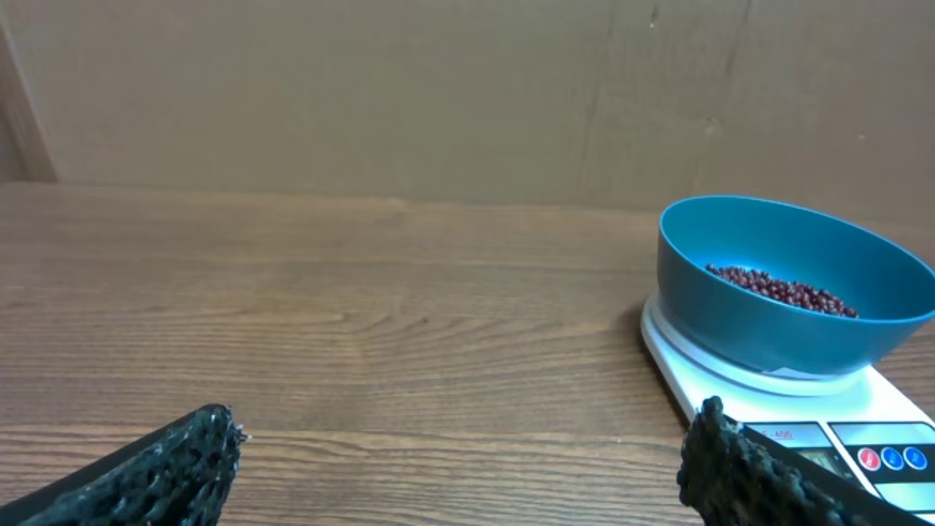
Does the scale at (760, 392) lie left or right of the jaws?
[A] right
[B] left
[A] right
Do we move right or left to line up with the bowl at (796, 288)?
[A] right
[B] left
[A] right
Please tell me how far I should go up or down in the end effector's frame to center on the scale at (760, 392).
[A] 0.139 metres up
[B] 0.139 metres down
[B] 0.139 metres down
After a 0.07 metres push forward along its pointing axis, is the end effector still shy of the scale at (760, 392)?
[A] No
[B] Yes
[B] Yes
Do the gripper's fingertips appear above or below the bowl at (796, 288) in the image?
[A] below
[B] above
[A] below
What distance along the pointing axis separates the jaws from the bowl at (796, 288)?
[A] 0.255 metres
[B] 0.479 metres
[A] 0.255 metres
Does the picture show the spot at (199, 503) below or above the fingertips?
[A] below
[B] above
[A] below
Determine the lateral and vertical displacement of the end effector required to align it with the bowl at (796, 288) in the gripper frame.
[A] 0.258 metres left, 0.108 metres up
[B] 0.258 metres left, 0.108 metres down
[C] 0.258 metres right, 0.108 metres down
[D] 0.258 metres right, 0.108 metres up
[C] 0.258 metres right, 0.108 metres down
